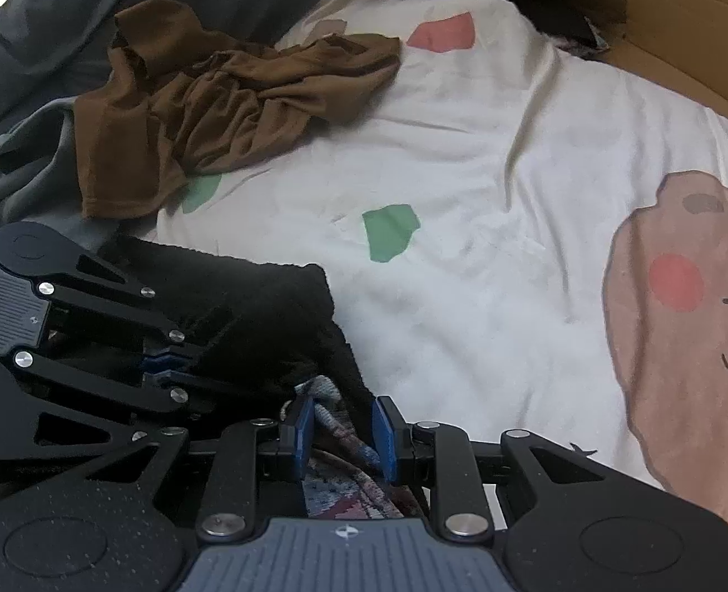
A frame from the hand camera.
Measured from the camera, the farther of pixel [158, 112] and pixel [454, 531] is pixel [158, 112].
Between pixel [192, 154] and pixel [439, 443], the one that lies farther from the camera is pixel [192, 154].
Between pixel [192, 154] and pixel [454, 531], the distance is 402 millimetres.
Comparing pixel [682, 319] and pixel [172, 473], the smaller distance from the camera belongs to pixel [172, 473].
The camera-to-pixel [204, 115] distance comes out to 358 millimetres.
